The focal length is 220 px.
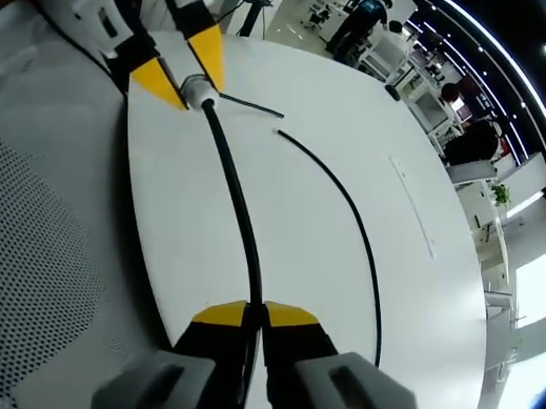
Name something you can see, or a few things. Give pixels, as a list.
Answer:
- thin black cable (239, 215)

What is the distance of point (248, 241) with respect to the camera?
112mm

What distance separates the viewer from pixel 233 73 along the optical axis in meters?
0.387

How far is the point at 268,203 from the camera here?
0.949ft

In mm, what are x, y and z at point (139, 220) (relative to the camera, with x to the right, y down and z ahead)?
(-143, 17, 207)

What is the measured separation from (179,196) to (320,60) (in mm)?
678

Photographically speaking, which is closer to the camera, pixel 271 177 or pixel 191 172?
pixel 191 172

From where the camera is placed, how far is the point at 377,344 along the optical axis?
0.272m

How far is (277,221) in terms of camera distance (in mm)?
284

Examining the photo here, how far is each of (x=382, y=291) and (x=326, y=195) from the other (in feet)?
0.618

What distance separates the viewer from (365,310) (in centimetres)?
28.8

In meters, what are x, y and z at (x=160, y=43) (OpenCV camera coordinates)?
(-0.240, -0.358, 0.347)

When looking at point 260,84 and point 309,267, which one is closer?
point 309,267

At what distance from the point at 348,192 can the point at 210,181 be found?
23.4 cm

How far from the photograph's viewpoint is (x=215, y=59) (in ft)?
0.368

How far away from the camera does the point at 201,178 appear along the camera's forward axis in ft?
0.859

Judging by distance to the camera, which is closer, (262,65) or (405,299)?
(405,299)

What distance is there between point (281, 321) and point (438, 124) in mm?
2464
